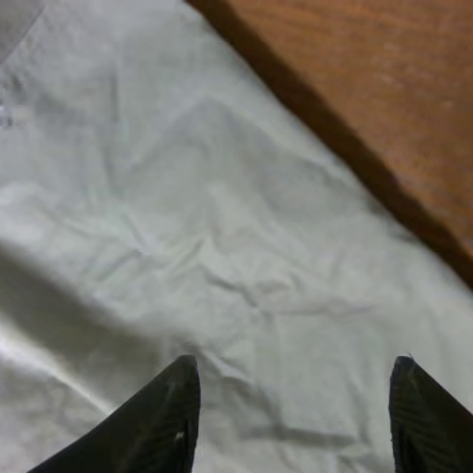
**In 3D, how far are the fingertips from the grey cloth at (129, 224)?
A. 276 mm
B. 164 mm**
B

